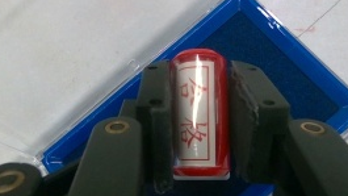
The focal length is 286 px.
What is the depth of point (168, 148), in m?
0.087
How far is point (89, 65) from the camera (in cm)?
16.5
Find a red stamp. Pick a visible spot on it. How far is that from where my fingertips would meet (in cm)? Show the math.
Where the fingertips would meet: at (192, 100), depth ≈ 10.8 cm
Red stamp: at (200, 116), depth ≈ 10.2 cm
Ahead = object depth - fingertip depth = 10.2 - 10.8 = -0.6 cm
Right of the fingertips ≈ 0.3 cm
Down from the fingertips ≈ 0.6 cm
Straight-line distance = √(ahead² + right² + down²) = √((-0.6)² + 0.3² + 0.6²) = 0.9 cm
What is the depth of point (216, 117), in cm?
10.4
